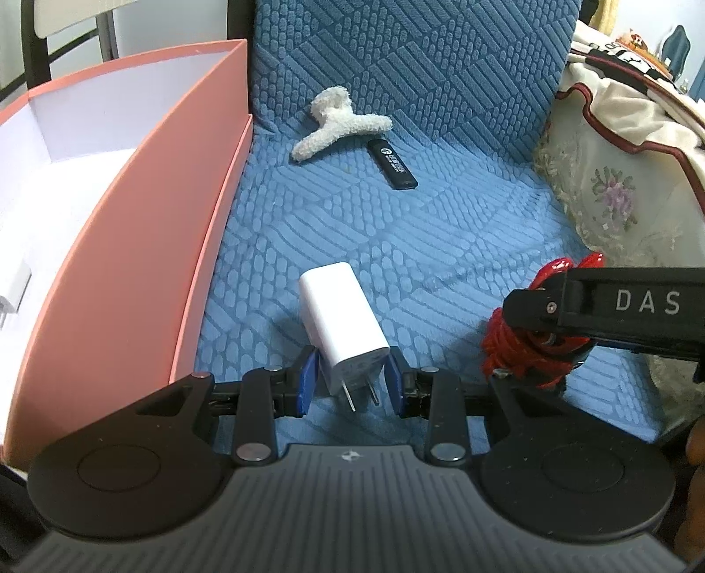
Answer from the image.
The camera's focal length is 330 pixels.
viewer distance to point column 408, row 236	10.4 inches
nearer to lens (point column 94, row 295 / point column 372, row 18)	point column 94, row 295
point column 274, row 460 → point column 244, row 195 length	9.6 inches
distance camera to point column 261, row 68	10.7 inches
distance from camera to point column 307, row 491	2.0 inches
